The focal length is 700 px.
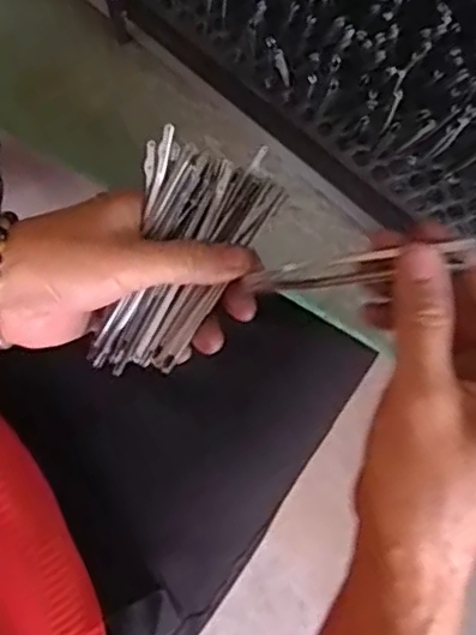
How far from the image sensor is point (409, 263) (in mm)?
285

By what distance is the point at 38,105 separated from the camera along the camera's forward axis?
1.369 feet

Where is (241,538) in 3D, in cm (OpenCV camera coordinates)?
(0.0, 13.6, 51.6)

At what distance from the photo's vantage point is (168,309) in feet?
1.129

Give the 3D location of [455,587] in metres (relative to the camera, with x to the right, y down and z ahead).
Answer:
(0.076, 0.090, 0.287)

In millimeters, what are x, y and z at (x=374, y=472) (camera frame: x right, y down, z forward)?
(50, 53, 288)

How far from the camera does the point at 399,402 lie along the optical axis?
27.9 centimetres

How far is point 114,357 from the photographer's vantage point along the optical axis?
348 mm

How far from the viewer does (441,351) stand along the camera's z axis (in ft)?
0.919

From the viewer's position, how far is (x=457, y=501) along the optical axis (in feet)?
0.903

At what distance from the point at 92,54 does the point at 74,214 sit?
15.0cm

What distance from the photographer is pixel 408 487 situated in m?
0.280

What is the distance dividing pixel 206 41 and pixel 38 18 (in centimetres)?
14.1

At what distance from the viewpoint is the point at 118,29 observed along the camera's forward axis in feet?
1.356
